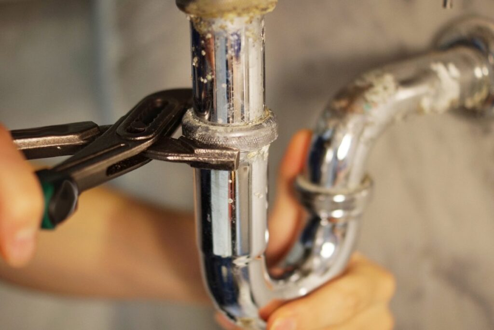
How long is the pipe collar ring near (x=231, y=132) in reality in cm? Just the number.
4.3
Checking: how far is the pipe collar ring near (x=231, y=132) from my camera right now in cm? Just the number.
36.7
Tell me the distance between the camera and the green rubber grip near (x=57, y=197). In cm, please. Just the number.
32.5
